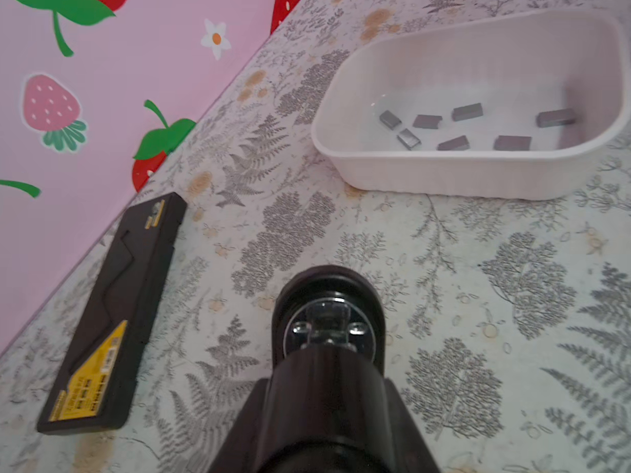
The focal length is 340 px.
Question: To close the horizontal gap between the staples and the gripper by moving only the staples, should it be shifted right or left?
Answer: left

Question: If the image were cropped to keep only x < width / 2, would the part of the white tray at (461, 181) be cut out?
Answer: yes

